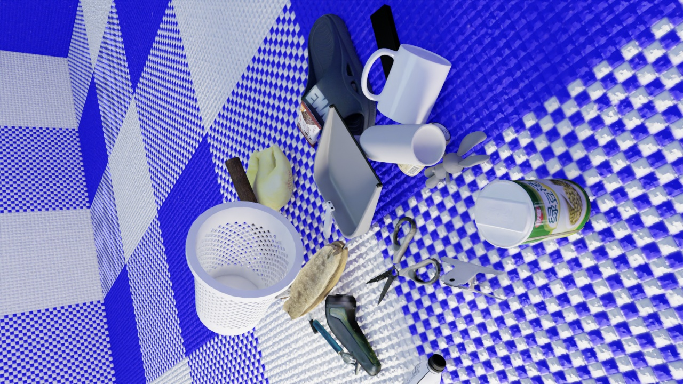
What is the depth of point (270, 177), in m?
0.99
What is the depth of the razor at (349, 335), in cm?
82.5
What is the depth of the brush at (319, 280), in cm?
84.8
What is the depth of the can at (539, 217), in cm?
51.6
